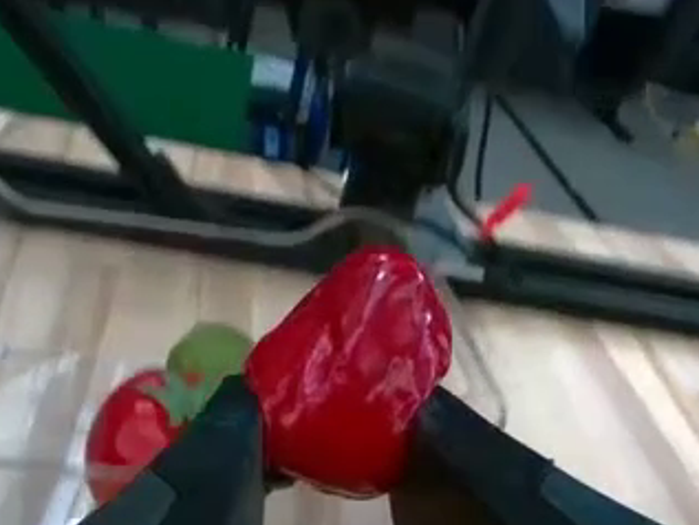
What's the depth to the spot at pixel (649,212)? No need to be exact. 330 cm
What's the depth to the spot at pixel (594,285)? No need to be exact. 60 cm
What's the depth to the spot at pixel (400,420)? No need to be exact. 9 cm
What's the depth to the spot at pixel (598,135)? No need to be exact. 420 cm
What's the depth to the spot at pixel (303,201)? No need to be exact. 62 cm
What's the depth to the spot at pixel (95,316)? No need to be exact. 41 cm
